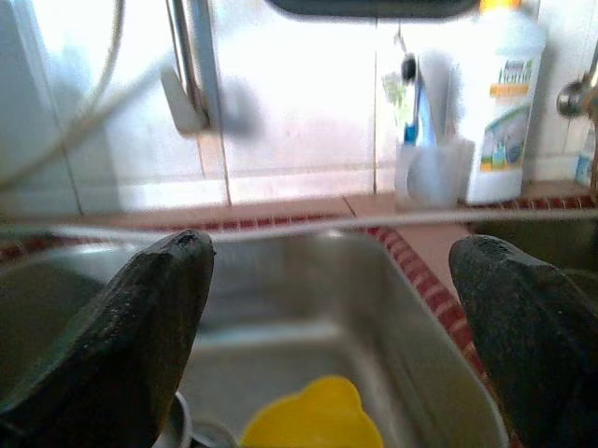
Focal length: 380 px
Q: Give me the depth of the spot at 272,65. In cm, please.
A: about 43.1cm
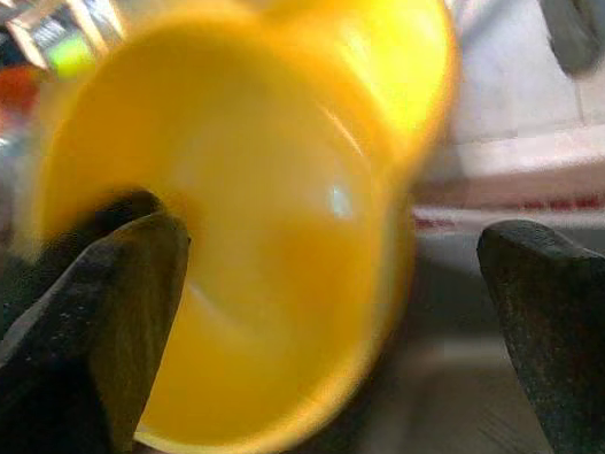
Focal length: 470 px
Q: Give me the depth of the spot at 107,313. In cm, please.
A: about 6.5cm
